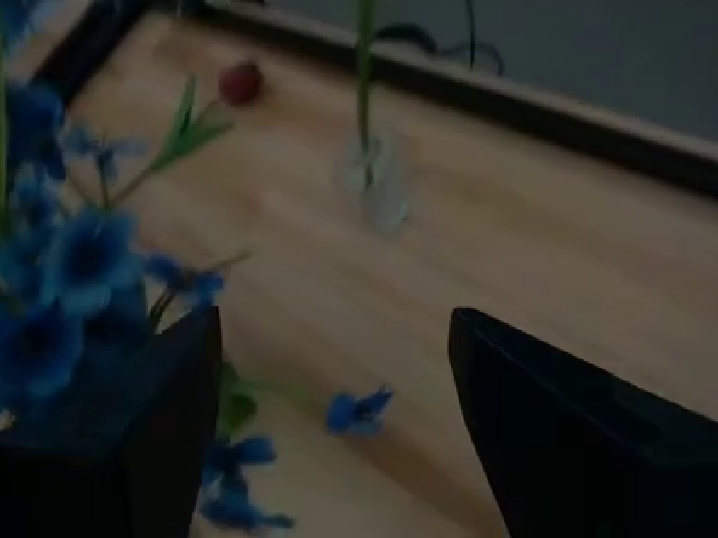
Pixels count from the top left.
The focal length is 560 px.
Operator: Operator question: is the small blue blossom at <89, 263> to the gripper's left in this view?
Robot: Yep.
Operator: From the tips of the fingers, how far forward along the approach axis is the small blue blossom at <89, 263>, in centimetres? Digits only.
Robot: 6.7
